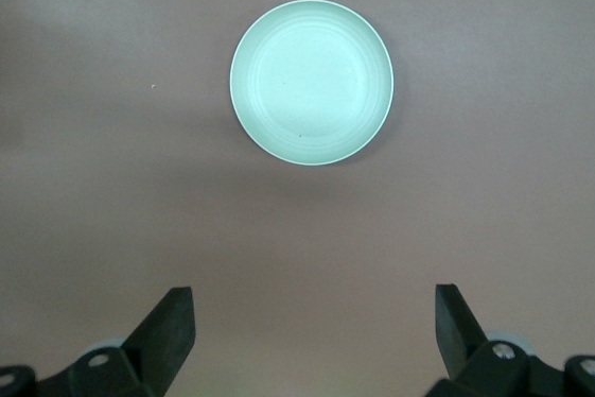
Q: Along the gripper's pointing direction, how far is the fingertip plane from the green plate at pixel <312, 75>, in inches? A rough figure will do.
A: Approximately 17 in.
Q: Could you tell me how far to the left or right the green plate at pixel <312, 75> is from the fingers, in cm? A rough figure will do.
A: 3 cm to the left, more or less.
